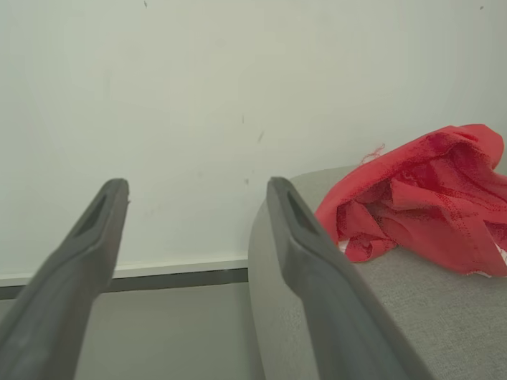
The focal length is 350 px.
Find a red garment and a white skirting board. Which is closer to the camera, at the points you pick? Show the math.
Red garment: pixel (424, 201), depth ≈ 28.4 cm
White skirting board: pixel (134, 269), depth ≈ 76.0 cm
Comparison: 28.4 < 76.0
Answer: red garment
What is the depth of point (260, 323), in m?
0.469
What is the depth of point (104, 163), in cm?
66.5
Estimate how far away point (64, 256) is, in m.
0.083
